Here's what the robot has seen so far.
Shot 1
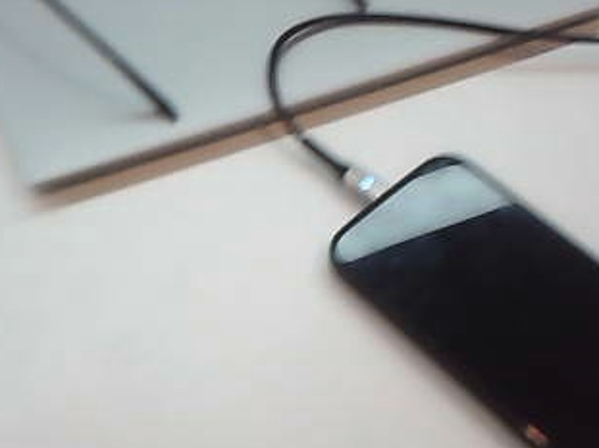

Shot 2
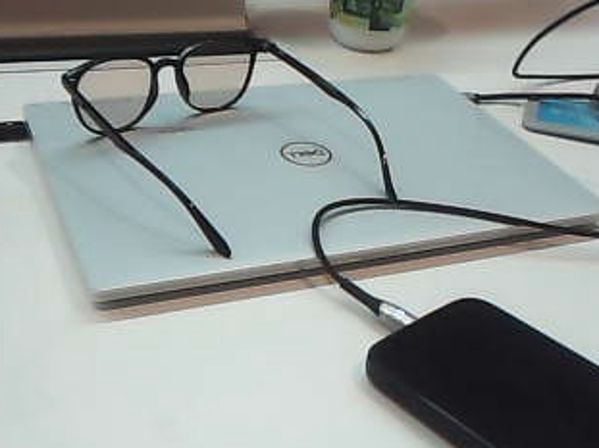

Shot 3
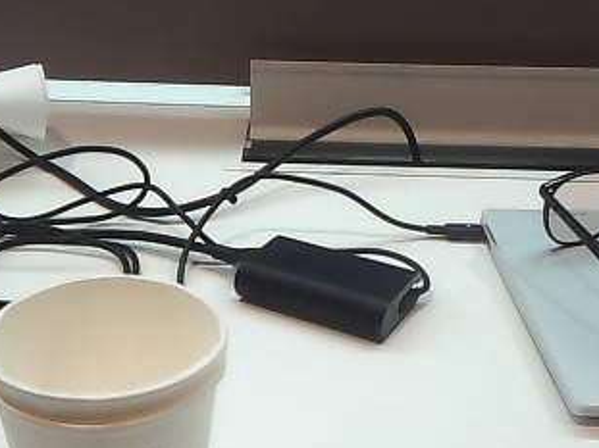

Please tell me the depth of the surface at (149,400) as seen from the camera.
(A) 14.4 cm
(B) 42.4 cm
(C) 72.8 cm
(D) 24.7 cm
D
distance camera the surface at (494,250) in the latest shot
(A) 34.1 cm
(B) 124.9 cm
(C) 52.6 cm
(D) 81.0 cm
C
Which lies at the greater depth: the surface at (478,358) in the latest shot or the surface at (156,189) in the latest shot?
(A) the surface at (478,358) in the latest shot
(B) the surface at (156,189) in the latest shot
B
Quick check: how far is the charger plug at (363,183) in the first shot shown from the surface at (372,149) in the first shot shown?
2.6 cm.
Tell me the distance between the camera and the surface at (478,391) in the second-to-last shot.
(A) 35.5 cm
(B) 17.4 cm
A
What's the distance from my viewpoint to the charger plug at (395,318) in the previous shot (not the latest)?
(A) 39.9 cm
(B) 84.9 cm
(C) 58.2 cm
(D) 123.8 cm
A
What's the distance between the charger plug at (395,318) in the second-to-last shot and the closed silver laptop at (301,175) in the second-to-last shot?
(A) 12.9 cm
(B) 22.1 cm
A
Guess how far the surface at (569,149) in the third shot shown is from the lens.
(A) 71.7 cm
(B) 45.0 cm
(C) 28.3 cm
A
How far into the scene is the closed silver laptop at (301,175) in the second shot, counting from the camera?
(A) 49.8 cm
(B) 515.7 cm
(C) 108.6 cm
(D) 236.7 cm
A
